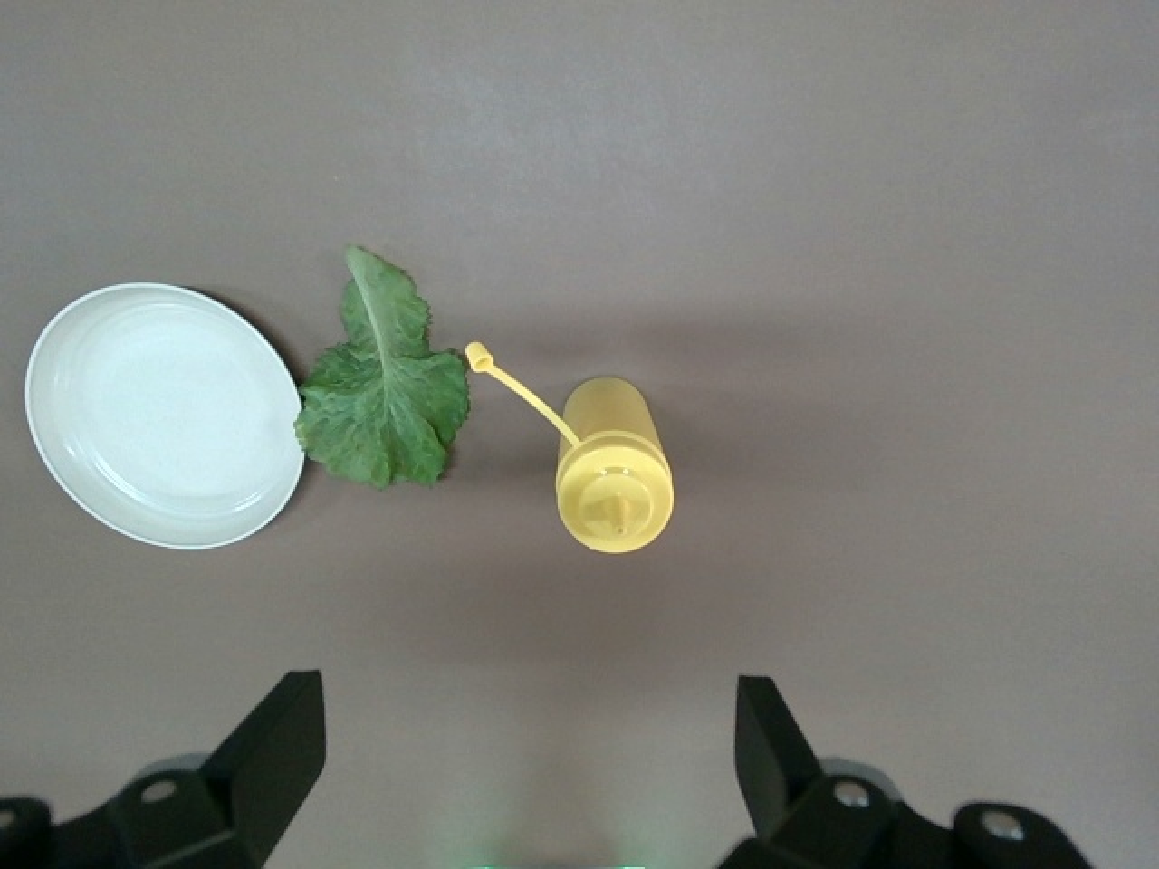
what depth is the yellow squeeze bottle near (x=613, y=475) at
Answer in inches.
14.0 in
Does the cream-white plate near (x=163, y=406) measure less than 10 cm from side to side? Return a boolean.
false
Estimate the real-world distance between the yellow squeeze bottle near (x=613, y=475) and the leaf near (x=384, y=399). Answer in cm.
21.9 cm
